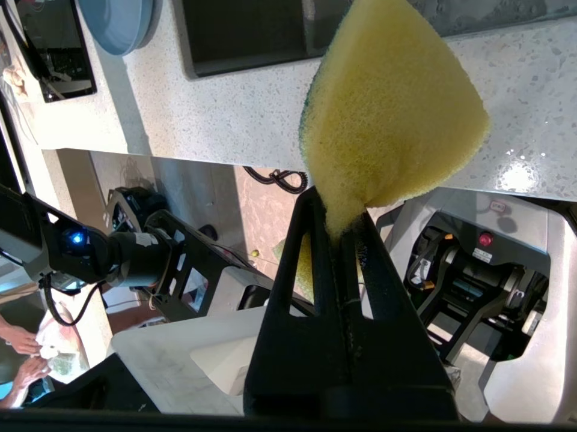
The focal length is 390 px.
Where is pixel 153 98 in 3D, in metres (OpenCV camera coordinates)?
(-0.189, -0.164, 0.543)

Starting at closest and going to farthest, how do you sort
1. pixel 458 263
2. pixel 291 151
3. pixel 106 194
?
pixel 291 151 < pixel 458 263 < pixel 106 194

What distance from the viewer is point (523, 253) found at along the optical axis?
2.782 ft

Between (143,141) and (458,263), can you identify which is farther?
(458,263)

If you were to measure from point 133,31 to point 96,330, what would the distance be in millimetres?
1109

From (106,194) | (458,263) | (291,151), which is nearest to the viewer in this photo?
(291,151)

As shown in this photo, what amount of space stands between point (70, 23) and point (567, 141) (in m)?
0.77

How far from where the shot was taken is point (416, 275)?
1094 mm

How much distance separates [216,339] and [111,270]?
0.910ft

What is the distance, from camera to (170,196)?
2.52 m

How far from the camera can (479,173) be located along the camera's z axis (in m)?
0.26

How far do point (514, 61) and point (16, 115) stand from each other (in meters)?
1.31

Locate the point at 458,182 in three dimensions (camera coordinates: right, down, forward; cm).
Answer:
(12.1, -2.4, 27.5)

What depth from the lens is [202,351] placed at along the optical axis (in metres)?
0.34

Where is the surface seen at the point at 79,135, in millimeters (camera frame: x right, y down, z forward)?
(-434, -168, 806)

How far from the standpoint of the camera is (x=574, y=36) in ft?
0.68

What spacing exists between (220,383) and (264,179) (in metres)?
1.46

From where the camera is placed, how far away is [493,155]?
0.25m

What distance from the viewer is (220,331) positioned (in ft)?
1.24

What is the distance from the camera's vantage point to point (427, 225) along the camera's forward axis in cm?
101.9

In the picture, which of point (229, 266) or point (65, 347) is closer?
point (229, 266)

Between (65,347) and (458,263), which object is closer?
(458,263)

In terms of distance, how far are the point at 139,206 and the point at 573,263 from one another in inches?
89.68
